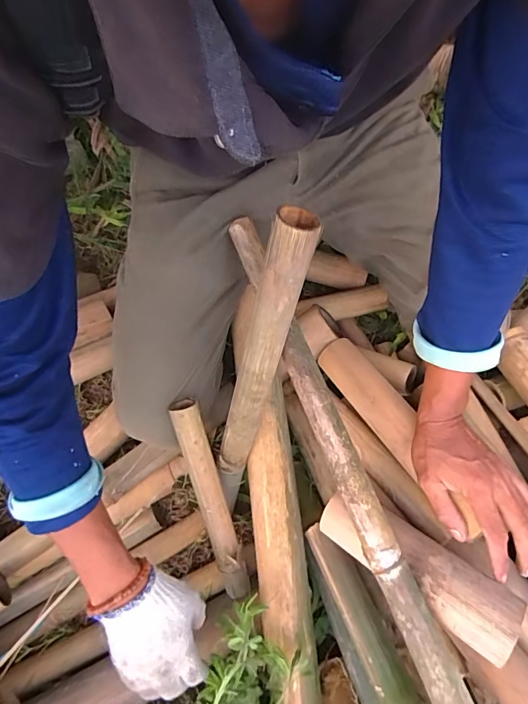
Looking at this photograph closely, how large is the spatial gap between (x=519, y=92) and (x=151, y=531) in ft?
2.217

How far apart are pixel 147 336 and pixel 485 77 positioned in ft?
1.350

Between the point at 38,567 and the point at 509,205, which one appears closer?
the point at 509,205

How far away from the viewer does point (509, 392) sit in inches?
24.88

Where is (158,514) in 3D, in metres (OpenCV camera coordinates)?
(-0.168, 0.259, 0.675)

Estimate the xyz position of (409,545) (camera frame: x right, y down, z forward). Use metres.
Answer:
(0.156, 0.207, 0.453)

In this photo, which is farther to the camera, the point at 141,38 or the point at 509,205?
the point at 509,205

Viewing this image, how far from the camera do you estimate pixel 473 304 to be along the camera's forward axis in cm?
37.9

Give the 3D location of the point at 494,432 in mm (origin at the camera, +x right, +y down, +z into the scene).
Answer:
(338, 119, 621)

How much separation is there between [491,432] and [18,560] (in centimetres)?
70.1

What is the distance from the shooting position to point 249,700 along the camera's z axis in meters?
0.478

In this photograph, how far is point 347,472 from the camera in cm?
43.4

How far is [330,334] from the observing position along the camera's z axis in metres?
0.617

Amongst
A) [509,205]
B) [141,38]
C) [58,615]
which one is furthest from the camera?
[58,615]

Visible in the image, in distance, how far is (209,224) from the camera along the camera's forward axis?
0.498 meters

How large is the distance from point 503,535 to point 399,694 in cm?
20.3

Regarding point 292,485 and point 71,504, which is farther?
point 292,485

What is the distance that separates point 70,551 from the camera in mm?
390

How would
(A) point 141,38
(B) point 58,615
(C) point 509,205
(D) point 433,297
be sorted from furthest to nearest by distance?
(B) point 58,615
(D) point 433,297
(C) point 509,205
(A) point 141,38

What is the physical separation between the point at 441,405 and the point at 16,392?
1.355 ft

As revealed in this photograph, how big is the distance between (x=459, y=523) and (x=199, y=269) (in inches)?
16.06

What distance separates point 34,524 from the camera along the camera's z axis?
0.381 meters

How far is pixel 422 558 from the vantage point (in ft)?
1.438
